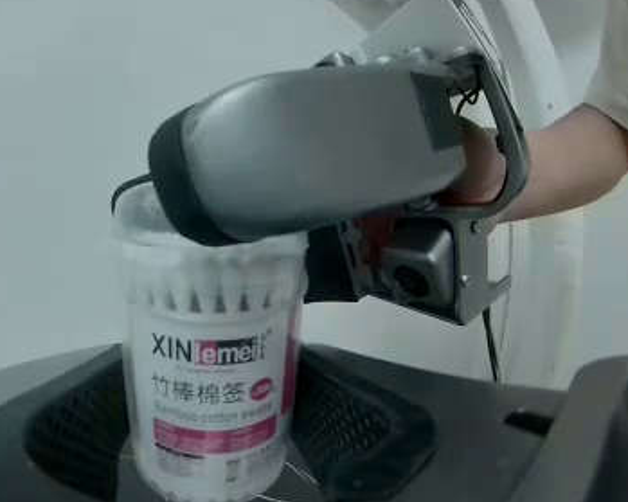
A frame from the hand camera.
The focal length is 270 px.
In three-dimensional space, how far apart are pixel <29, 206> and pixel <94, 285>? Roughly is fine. 0.31 meters.
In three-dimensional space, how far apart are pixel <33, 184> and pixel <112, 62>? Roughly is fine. 0.45 meters.
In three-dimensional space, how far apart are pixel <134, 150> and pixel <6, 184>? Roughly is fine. 0.42 meters.
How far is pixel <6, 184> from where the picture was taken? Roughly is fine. 0.42 meters.
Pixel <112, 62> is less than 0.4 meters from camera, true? No.
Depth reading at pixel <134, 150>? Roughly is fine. 0.60 meters.
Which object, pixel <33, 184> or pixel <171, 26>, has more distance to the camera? Pixel <171, 26>.
